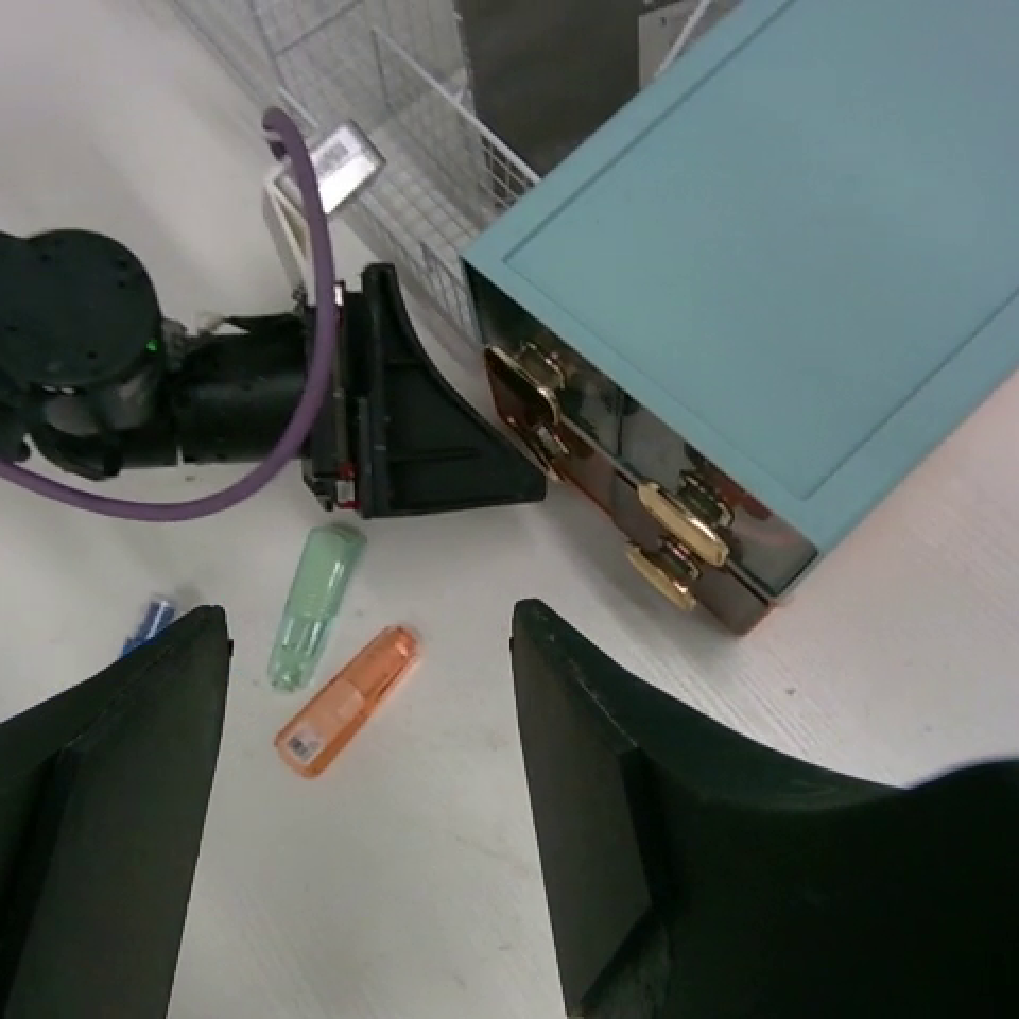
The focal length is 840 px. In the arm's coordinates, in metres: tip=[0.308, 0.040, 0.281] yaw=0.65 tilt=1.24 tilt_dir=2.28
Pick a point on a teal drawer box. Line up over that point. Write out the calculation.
Teal drawer box: pixel (773, 281)
Going straight down, the gripper lands at: (490, 754)
Gap right in the picture ≈ 0.114 m
Gap up in the picture ≈ 0.138 m
Picture right, in the arm's axes = (cos(yaw), sin(yaw)) = (cos(0.65), sin(0.65)) = (0.796, 0.605)
Picture up, in the arm's axes = (-sin(yaw), cos(yaw)) = (-0.605, 0.796)
Move = gap right × picture right + gap up × picture up = 0.114 × (0.796, 0.605) + 0.138 × (-0.605, 0.796) = (0.007, 0.179) m
Target = tip + move = (0.308, 0.040) + (0.007, 0.179) = (0.315, 0.219) m
Distance to move = √(0.007² + 0.179²) = 0.179 m
Lined up before moving (within 0.02 m)? 0.179 ≥ 0.02, so no
